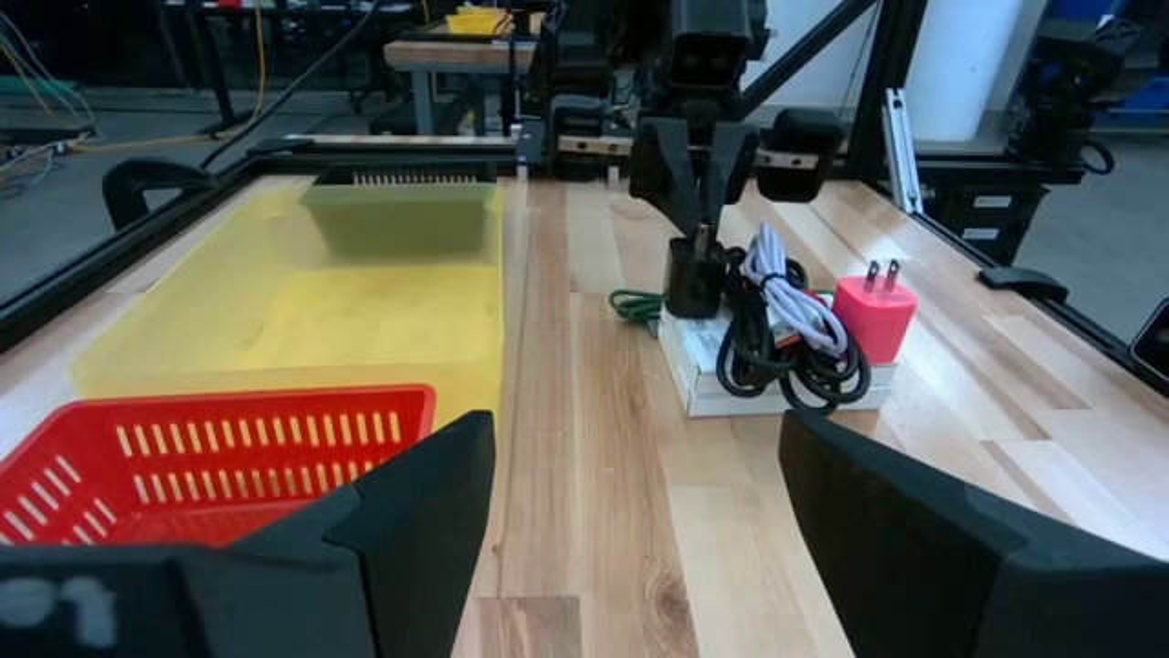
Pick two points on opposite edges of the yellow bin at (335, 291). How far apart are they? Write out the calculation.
Actual size ≈ 21.9 cm
Edges: (136, 305), (501, 305)
Apparent size = 501 − 136 = 365 px
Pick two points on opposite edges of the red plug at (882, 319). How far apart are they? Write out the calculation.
Actual size ≈ 4.3 cm
Edges: (860, 277), (898, 348)
Apparent size = √((898 − 860)² + (348 − 277)²) = 81 px
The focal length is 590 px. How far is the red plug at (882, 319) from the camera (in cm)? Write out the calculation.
Distance from the camera = focal length × actual size / apparent size = 590 × 4.3 / 81 = 31.3 cm
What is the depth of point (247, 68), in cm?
458.1
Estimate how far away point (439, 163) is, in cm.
70.3
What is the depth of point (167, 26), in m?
4.625
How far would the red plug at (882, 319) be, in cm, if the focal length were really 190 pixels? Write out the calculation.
Distance from the camera = focal length × actual size / apparent size = 190 × 4.3 / 81 = 10.1 cm
